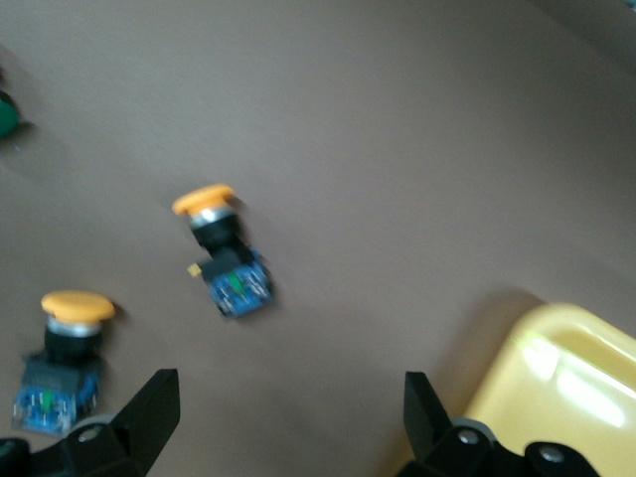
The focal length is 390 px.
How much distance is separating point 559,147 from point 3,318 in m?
0.41

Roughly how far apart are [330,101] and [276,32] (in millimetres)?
62

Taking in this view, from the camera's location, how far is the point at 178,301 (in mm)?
261

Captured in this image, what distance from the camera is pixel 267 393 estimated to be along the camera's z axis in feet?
0.86

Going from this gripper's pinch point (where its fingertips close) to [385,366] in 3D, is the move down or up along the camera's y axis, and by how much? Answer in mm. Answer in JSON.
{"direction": "down", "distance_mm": 28}

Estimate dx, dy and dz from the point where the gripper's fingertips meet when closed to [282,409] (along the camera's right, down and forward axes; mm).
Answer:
(-15, 57, 99)

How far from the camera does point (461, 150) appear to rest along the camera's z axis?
27.4 centimetres

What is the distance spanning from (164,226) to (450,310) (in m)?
0.21

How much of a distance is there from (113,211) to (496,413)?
0.983 feet

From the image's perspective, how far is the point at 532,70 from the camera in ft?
0.91

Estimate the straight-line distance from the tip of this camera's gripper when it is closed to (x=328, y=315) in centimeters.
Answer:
10.4

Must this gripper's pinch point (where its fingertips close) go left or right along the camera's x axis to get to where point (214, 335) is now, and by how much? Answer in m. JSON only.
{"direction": "left", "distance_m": 0.062}

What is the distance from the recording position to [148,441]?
123 mm

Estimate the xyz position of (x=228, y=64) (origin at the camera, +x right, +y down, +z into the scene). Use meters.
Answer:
(-0.065, -0.123, 0.268)

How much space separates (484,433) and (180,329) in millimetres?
210

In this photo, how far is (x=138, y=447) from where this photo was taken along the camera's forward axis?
116 mm

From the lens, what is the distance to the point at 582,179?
10.94 inches

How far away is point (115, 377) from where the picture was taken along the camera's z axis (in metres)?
0.26

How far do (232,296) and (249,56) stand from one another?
0.17 meters

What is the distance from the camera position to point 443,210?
10.71 inches

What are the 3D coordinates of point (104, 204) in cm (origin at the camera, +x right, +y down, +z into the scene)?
(-14.7, -2.4, 26.1)

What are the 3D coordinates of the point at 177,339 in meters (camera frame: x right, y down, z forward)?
(-0.097, 0.068, 0.261)
